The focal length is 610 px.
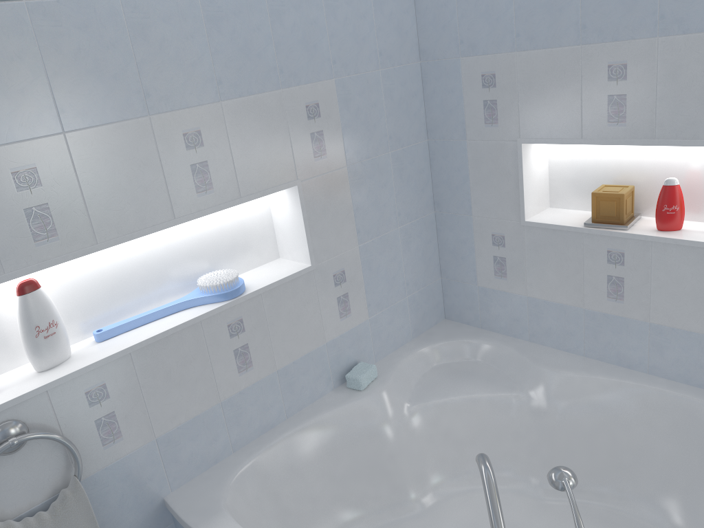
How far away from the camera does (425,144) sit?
271 cm

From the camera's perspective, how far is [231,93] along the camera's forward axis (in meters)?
1.99

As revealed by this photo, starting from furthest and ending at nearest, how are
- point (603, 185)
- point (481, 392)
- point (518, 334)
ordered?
point (518, 334) > point (481, 392) > point (603, 185)

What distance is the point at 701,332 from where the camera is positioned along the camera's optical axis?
83.9 inches

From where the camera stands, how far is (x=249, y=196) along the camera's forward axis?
2.10 m

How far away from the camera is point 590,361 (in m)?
2.47

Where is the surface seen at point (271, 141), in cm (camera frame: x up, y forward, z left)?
(43, 213, 28)

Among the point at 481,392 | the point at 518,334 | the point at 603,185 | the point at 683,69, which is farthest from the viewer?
the point at 518,334

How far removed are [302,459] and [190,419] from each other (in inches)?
18.8

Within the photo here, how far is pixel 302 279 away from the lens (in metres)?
2.33

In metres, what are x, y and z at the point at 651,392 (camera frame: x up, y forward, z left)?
(-0.48, 2.25, -1.11)

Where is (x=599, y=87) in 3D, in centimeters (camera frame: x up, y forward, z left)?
(61, 210, -85)

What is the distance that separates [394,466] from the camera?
7.96 feet

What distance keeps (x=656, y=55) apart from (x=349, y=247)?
49.9 inches

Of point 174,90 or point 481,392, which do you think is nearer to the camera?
point 174,90

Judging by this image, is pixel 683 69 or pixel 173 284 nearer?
pixel 683 69

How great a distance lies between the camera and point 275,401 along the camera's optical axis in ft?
7.64

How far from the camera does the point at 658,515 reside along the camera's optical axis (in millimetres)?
2189

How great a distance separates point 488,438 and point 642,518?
0.61 meters

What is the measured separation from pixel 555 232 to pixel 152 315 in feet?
5.07

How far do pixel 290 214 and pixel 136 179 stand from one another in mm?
656

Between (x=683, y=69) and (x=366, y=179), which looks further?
(x=366, y=179)

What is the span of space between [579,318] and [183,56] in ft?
5.83
